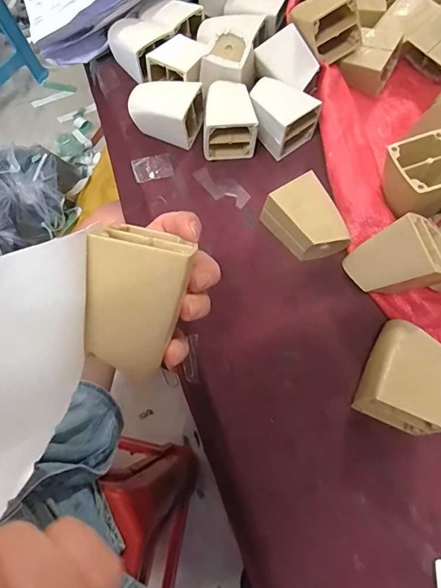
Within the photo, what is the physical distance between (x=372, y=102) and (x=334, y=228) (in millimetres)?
211

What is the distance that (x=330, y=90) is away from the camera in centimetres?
43.8

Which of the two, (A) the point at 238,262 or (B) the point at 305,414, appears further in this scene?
(A) the point at 238,262

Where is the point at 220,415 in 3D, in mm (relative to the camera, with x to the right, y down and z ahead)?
(-2, 107, 396)

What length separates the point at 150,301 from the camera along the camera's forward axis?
8.45 inches

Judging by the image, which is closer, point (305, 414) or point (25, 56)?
point (305, 414)

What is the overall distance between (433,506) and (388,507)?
0.035 metres

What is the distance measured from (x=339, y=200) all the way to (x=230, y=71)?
188 millimetres

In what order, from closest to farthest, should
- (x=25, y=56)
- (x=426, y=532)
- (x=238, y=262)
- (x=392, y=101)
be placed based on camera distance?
(x=426, y=532)
(x=238, y=262)
(x=392, y=101)
(x=25, y=56)

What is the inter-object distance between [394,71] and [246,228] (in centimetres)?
29.0

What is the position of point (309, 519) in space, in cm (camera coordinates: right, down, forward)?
(6.8, 17.4, 36.6)

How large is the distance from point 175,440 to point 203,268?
852 mm

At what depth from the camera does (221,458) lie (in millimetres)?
390

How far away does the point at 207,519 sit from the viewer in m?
1.018

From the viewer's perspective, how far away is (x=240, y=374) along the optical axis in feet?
1.335

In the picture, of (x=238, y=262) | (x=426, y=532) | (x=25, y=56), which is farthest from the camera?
(x=25, y=56)

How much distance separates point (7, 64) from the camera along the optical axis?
1.246 m

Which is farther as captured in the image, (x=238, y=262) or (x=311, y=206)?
(x=238, y=262)

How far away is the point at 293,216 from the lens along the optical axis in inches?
15.57

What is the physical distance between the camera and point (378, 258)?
1.235ft

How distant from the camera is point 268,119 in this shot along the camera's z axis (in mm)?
423

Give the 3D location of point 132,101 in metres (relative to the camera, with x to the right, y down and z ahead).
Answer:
(-0.102, -0.224, 0.443)

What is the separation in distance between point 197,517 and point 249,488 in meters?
0.740
